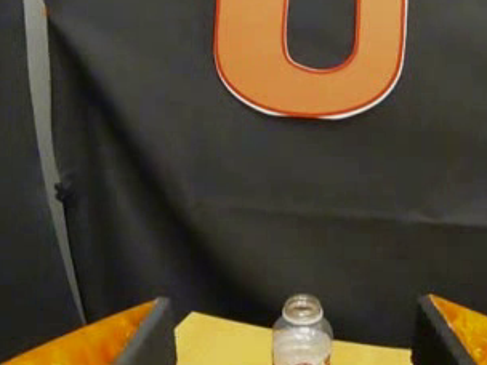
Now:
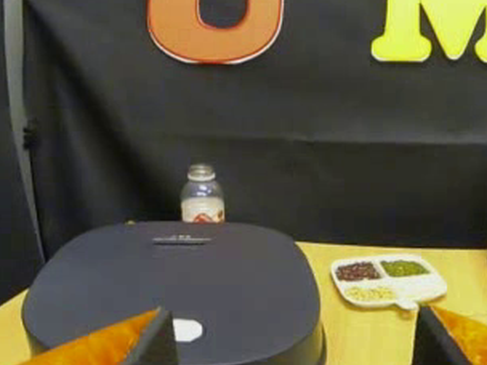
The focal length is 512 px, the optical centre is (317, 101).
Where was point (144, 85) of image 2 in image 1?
[211, 142]
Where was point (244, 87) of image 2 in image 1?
[346, 149]
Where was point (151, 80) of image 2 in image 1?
[220, 136]
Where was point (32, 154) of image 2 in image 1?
[70, 220]
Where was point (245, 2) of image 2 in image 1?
[353, 32]
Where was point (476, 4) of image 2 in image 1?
out of view
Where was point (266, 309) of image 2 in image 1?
out of view
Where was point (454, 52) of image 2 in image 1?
out of view
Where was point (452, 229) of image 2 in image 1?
out of view
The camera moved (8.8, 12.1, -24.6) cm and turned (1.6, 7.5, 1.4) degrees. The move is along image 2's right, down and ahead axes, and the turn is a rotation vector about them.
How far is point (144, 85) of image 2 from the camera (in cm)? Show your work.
In image 1: (211, 142)
Lens distortion: too large to triangulate
Depth by eye ≈ 90.4 cm
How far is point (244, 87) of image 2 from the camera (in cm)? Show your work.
In image 1: (346, 149)
Lens distortion: too large to triangulate
Depth by eye ≈ 90.2 cm
